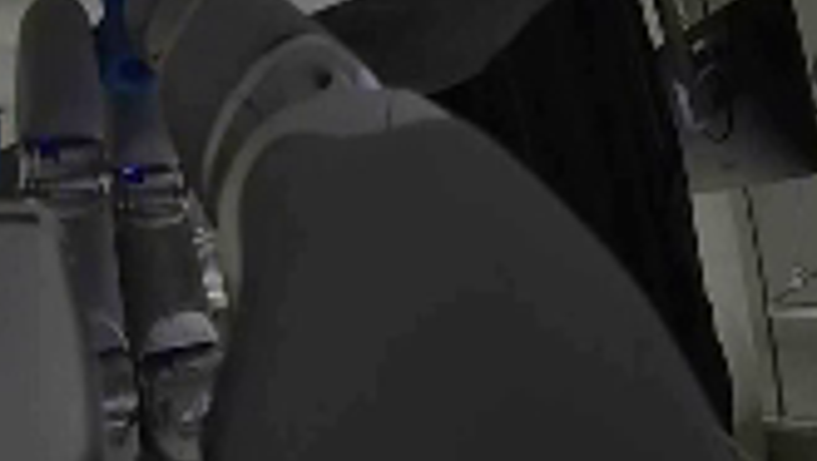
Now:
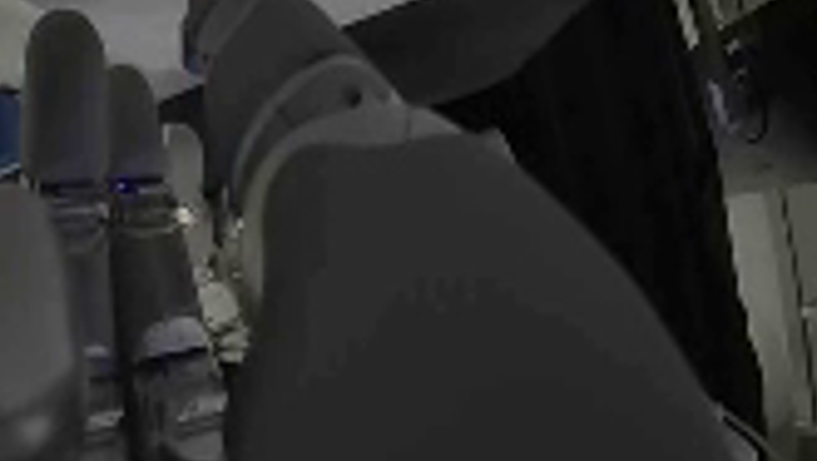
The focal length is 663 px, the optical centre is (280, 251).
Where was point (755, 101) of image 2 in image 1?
[720, 100]
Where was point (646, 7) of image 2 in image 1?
[611, 6]
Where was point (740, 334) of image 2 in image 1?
[706, 329]
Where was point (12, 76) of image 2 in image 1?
out of view
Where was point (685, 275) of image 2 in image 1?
[651, 273]
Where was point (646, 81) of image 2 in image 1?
[611, 80]
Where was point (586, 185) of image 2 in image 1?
[551, 185]
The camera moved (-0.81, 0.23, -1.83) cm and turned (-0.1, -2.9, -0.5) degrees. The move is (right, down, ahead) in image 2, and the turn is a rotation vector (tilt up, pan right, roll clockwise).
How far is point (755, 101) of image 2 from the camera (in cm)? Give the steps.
In image 1: (720, 100)
Lens distortion: too large to triangulate
Depth ≈ 137.5 cm
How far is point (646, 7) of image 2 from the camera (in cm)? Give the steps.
In image 1: (611, 6)
Lens distortion: too large to triangulate
Depth ≈ 133.0 cm
